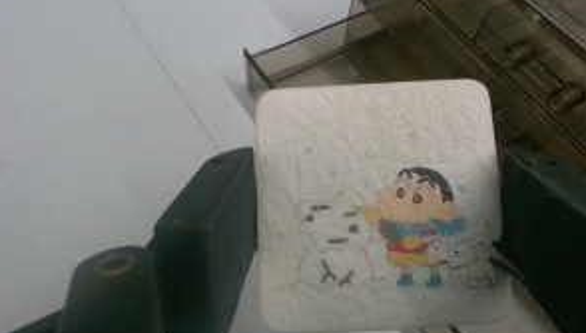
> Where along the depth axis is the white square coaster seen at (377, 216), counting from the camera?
8.6cm.
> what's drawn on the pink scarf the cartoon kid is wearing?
the scarf is blue, not pink
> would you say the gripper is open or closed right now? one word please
open
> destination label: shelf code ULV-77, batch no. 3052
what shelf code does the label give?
shelf code ULV-77
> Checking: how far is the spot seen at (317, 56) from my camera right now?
26.0cm.
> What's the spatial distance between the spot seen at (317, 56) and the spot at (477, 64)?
10.2cm.
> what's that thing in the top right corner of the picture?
it's a see-through, smoky brown plastic container that looks like a set of drawers.
